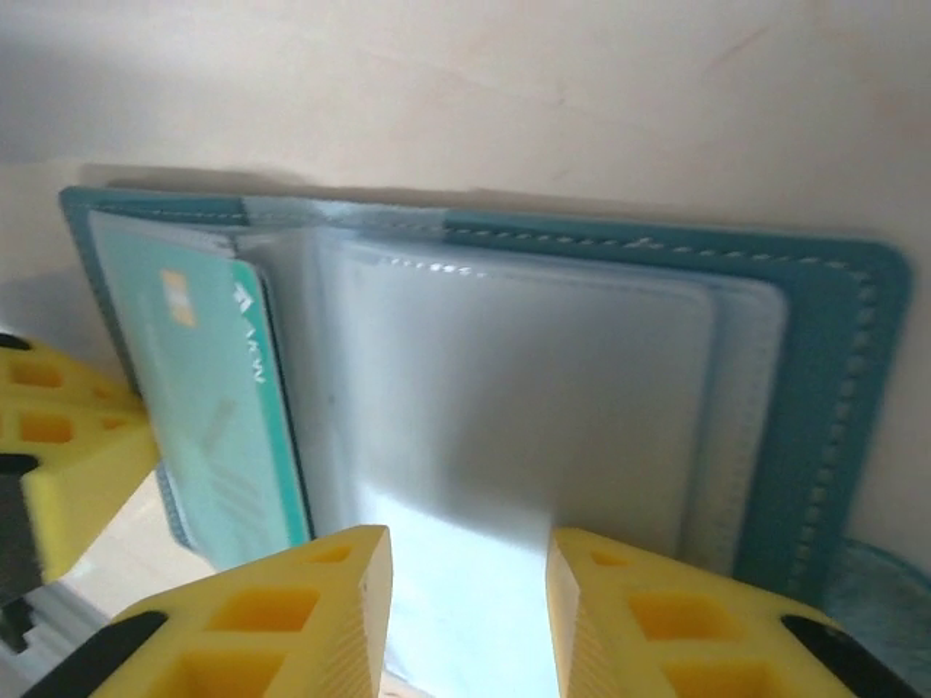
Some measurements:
* **the teal credit card located at <189, 301> in-plane end effector correction (inches; positive means left and down):** 2.1, -1.3
* **fingers to the teal credit card located at <189, 301> forward along the gripper's axis (inches):** 1.2
